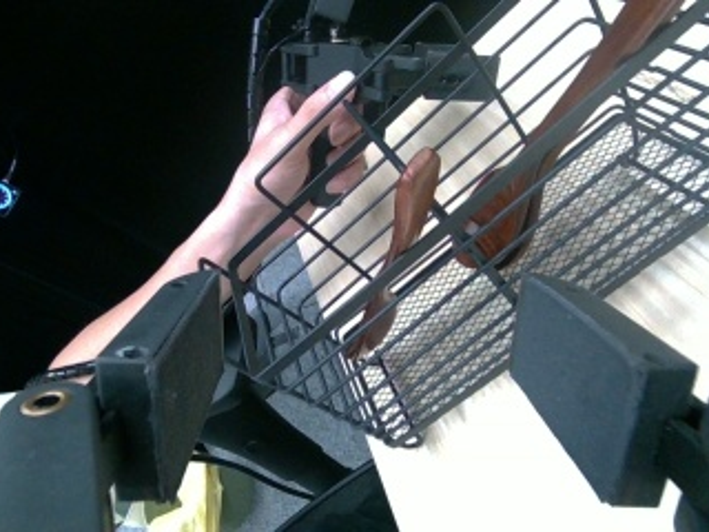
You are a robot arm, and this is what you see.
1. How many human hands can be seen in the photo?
There is one human hand.
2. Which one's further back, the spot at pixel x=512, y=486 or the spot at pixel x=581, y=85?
The spot at pixel x=512, y=486
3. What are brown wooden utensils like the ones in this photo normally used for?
Stirring or serving food
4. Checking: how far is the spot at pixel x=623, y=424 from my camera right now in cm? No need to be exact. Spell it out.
Seven centimetres
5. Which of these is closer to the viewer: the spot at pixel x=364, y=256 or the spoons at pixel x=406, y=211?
The spoons at pixel x=406, y=211
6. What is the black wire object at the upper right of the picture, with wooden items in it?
A wire basket
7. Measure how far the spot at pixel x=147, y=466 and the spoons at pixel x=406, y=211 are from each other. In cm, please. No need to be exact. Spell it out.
Ten centimetres
